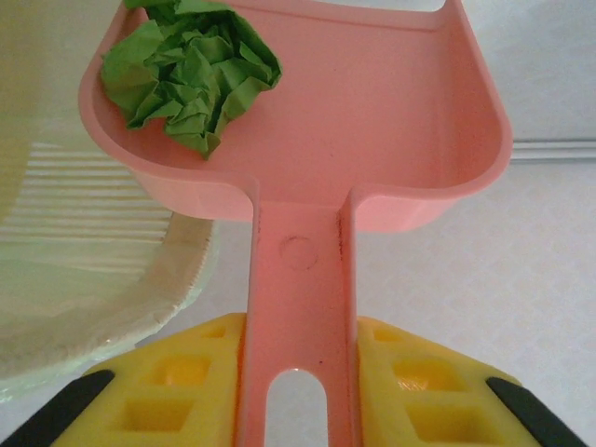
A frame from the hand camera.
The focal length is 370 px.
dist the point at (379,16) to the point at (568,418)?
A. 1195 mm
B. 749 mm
B
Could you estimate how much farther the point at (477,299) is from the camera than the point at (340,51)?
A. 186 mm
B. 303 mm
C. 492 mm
C
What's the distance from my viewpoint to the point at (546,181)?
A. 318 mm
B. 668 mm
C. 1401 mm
B
